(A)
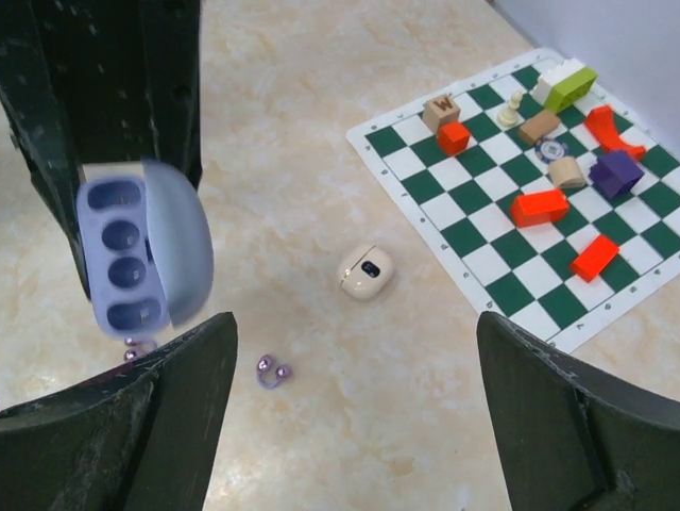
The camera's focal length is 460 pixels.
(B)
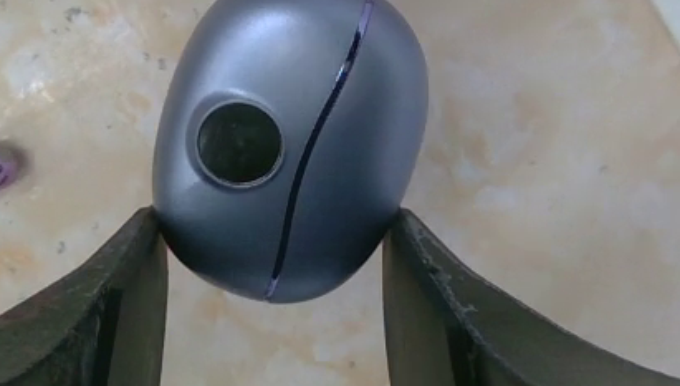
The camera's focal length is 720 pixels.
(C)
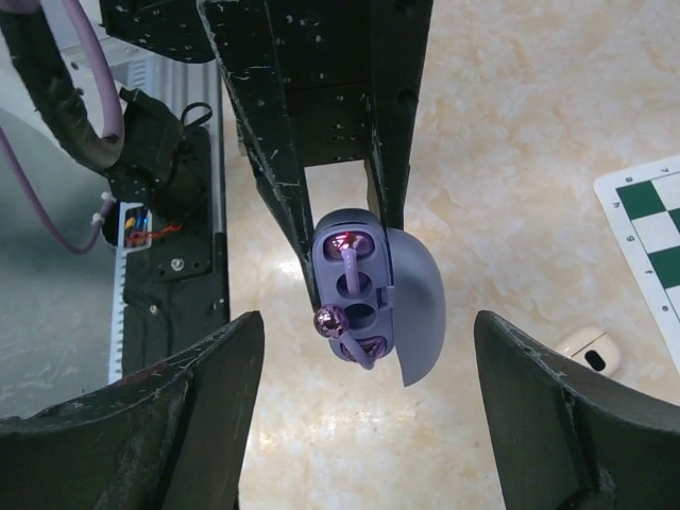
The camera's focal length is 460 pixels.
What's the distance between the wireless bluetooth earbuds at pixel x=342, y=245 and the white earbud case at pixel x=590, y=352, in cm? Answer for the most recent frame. Approx. 31.5 centimeters
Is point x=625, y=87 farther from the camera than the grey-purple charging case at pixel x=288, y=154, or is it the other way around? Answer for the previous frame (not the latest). Point x=625, y=87
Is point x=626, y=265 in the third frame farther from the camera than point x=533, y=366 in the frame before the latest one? Yes
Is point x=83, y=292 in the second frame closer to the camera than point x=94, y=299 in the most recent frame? Yes
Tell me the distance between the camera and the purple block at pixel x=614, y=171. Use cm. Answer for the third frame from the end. Approx. 47.2 centimeters
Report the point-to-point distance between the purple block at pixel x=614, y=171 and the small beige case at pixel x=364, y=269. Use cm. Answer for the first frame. Approx. 29.3 centimeters
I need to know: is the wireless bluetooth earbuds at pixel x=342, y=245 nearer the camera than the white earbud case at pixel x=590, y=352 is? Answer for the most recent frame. Yes
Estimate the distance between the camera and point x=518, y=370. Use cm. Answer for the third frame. Approx. 10.1 centimeters
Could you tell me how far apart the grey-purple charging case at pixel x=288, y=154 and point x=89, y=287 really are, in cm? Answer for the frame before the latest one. Approx. 4.0 centimeters
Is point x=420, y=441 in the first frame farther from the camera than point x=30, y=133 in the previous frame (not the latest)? Yes
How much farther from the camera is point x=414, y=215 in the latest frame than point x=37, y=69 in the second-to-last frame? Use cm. 29.5 centimeters
